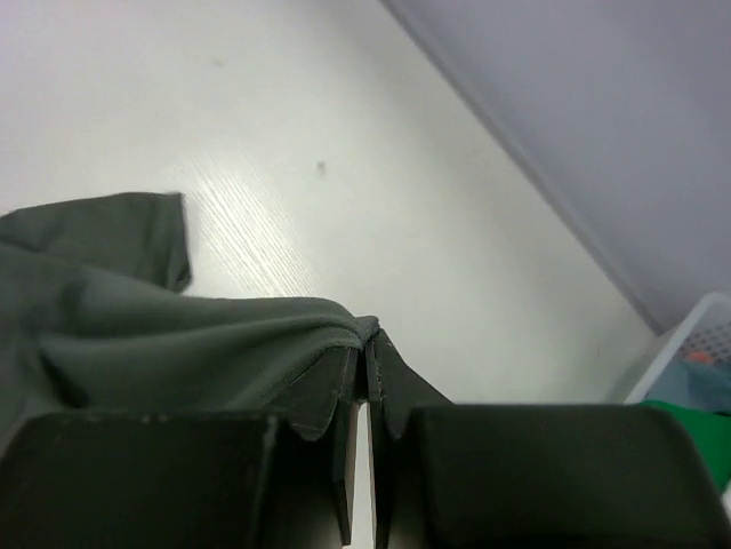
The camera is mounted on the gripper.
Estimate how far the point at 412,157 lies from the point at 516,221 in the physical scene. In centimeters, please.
17.0 cm
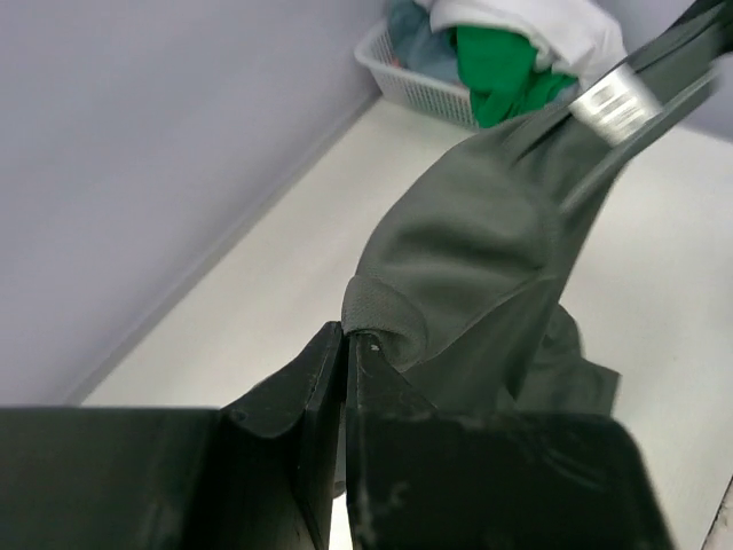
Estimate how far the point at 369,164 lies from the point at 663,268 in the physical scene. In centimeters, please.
46.4 cm
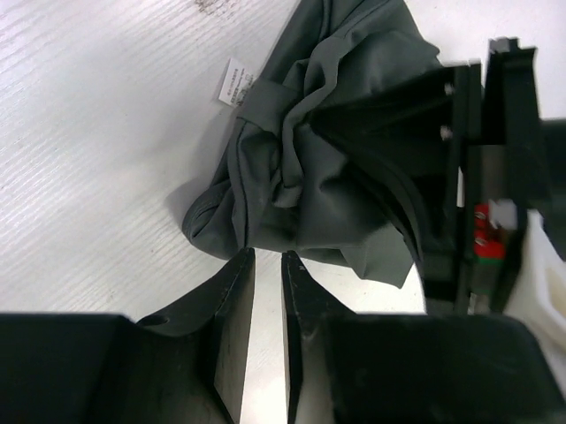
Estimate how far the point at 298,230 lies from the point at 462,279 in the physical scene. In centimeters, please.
10.4 cm
